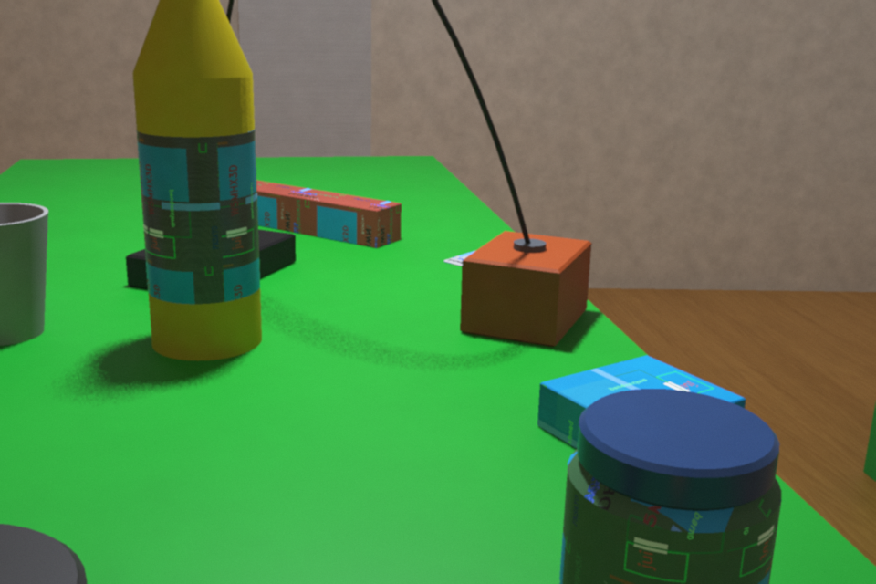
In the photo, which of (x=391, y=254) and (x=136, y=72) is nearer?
(x=136, y=72)

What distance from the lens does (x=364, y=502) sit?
47.1 cm

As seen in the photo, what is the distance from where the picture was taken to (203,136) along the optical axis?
60.0cm

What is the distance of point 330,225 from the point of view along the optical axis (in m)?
0.953

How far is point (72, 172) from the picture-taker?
1.260 m

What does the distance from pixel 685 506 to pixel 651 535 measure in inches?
0.57

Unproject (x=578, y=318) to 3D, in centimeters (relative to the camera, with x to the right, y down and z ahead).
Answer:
(10.8, 2.0, 73.7)

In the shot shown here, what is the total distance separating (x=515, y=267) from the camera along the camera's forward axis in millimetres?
675

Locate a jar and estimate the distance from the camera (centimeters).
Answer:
(670,492), 30.5 centimeters

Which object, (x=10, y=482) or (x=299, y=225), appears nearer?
(x=10, y=482)

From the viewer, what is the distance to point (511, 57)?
11.028 feet

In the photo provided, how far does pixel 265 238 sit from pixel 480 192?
2.694m

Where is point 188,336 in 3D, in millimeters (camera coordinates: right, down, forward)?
(-166, 30, 638)

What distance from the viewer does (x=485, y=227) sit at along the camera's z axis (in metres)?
1.022

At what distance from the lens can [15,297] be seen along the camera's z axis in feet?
2.142

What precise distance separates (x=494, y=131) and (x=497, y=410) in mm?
198

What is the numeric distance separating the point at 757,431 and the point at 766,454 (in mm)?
18
